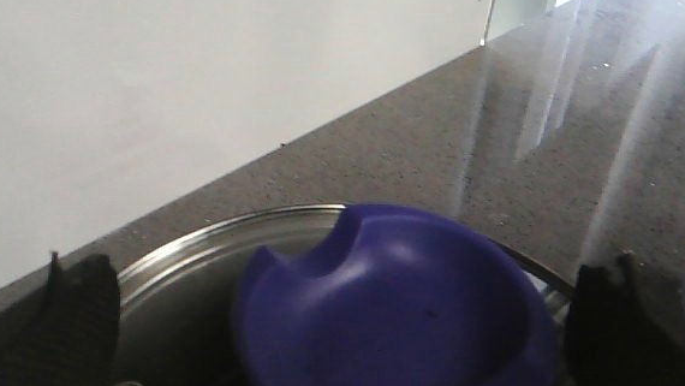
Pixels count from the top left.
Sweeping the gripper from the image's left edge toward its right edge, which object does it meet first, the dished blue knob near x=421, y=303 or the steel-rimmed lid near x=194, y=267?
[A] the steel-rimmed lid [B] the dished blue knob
A
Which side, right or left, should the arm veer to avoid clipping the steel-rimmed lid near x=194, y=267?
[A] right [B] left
A
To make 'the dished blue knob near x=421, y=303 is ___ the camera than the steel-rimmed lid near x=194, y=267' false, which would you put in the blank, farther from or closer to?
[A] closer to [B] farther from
B
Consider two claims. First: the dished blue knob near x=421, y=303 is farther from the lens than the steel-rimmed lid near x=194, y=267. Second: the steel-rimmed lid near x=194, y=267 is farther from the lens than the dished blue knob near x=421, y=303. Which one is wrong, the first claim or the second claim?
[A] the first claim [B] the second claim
A
